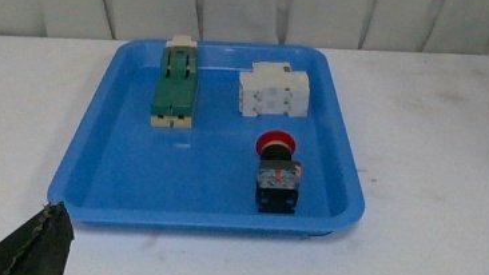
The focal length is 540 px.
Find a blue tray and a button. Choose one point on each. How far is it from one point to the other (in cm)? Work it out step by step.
Blue tray: at (124, 172), depth ≈ 51.4 cm
Button: at (277, 168), depth ≈ 47.6 cm
Difference in the image plane ≈ 14.3 cm
Depth difference = 51.4 - 47.6 = 3.8 cm
Straight-line distance = √(difference in the image plane² + depth difference²) = √(14.3² + 3.8²) = 14.8 cm
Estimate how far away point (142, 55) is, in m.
0.687
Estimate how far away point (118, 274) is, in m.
0.411
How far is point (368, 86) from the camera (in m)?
0.676
